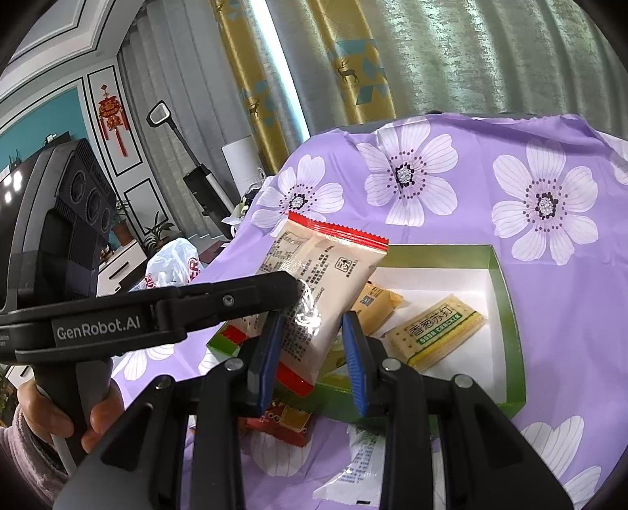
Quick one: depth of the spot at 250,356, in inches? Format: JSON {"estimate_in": 3.4}
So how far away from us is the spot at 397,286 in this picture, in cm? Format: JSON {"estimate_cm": 30.7}
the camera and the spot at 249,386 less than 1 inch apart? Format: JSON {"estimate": false}
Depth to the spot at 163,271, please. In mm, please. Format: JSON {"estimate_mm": 698}
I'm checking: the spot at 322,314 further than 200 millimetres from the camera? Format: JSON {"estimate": false}
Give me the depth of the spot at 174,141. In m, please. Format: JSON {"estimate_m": 1.500}
